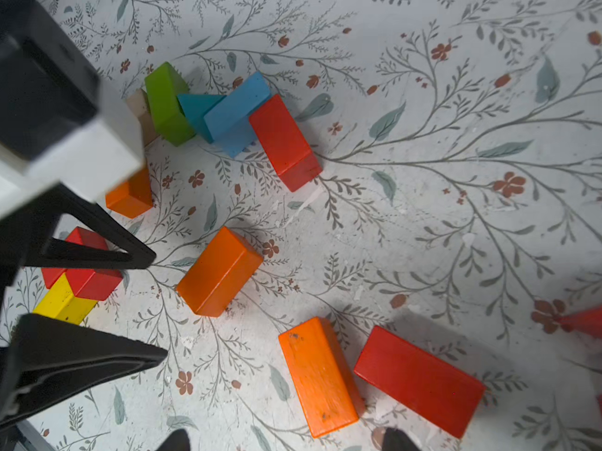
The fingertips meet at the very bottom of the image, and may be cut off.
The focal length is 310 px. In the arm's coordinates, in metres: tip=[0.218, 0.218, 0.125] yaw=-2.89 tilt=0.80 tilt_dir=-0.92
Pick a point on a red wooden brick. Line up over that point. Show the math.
Red wooden brick: pixel (419, 380)
Where the gripper would land: (350, 409)
Error right in the image ≈ 0.037 m
Error up in the image ≈ 0.015 m
Image right, in the arm's axes = (cos(yaw), sin(yaw)) = (cos(-2.89), sin(-2.89)) = (-0.969, -0.249)
Image up, in the arm's axes = (-sin(yaw), cos(yaw)) = (0.249, -0.969)
Move = error right × image right + error up × image up = 0.037 × (-0.969, -0.249) + 0.015 × (0.249, -0.969) = (-0.032, -0.024) m
New position = tip + move = (0.218, 0.218) + (-0.032, -0.024) = (0.186, 0.194) m
Distance to move = √((-0.032)² + (-0.024)²) = 0.040 m
Lined up before the move (within 0.02 m)? 0.040 ≥ 0.02, so no
